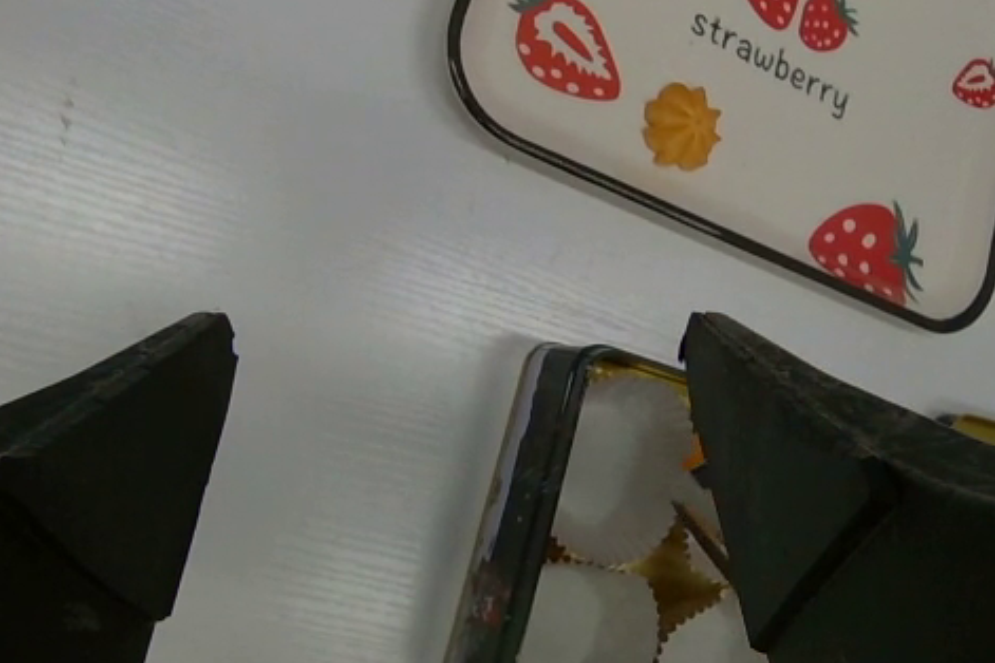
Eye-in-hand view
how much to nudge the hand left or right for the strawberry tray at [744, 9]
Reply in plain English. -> The lateral shift required before the jaws line up with the strawberry tray at [744, 9] is 140 mm to the right.
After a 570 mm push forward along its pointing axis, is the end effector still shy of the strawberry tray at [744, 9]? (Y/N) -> N.
